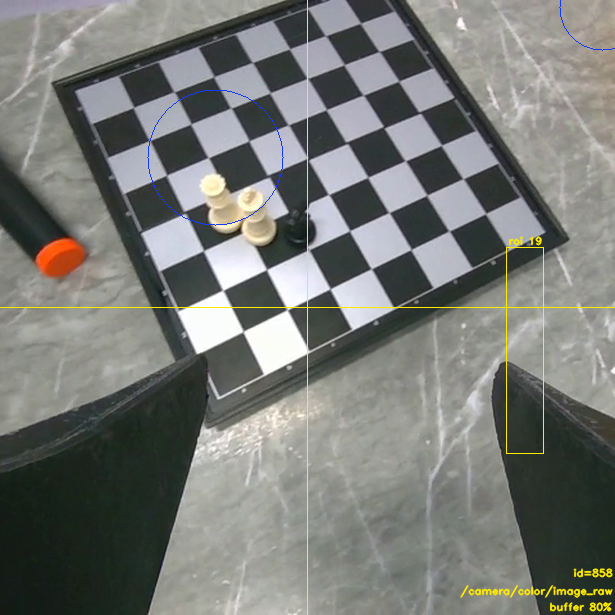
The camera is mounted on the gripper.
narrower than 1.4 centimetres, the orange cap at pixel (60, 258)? no
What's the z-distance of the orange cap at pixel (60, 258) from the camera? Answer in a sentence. Relative to the camera, the orange cap at pixel (60, 258) sits at a depth of 37 centimetres.
